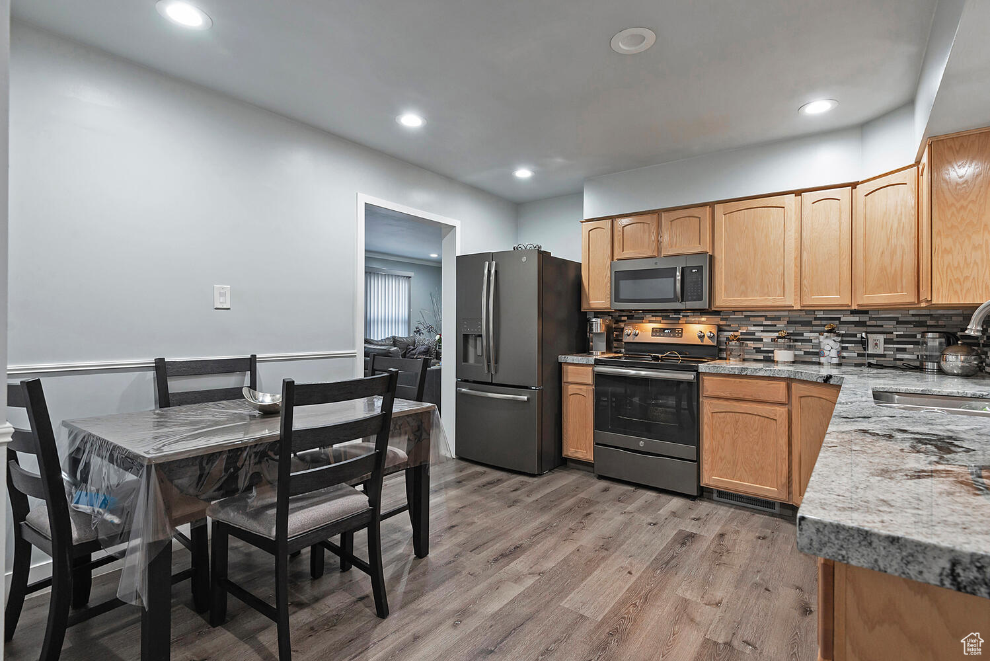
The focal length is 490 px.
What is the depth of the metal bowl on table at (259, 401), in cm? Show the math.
Edge pixels: (242, 395), (281, 404)
Real size ≈ 17.2 cm
Size in pixels = √((281 − 242)² + (404 − 395)²) = 40 px
Depth = focal length × real size / size in pixels = 490 × 17.2 / 40 = 210.7 cm
